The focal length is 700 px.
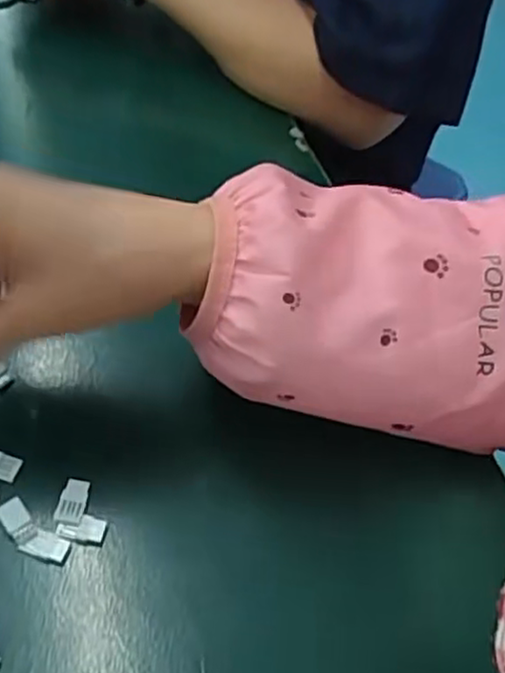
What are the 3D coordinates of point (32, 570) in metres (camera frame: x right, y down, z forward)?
(-0.091, 0.097, 0.274)

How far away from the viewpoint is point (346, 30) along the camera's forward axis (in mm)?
454

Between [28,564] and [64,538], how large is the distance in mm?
18

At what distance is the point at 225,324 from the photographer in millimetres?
270

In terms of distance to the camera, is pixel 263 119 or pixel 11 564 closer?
pixel 11 564

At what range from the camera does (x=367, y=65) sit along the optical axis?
45.7 centimetres

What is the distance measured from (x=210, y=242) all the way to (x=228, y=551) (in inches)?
5.33

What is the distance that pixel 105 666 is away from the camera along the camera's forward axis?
0.255 m

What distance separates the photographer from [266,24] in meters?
0.487

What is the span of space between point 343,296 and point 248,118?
0.287m

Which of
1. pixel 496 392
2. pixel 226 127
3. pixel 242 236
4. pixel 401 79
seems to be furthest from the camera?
pixel 226 127

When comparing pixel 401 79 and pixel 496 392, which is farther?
pixel 401 79

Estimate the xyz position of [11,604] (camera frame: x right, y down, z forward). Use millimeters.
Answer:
(-96, 107, 264)

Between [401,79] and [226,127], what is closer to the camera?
[401,79]

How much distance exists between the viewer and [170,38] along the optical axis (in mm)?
516

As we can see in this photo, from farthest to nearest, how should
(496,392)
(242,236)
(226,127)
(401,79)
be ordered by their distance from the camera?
(226,127), (401,79), (496,392), (242,236)

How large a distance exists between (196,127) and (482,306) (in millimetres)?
308

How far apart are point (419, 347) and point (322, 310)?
4.7 cm

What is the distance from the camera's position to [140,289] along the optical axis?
0.853 ft

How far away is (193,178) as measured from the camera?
1.816 ft

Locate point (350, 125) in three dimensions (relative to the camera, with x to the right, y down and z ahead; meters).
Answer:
(0.065, -0.143, 0.498)

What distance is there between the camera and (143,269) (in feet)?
0.842

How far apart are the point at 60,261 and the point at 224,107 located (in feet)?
1.024
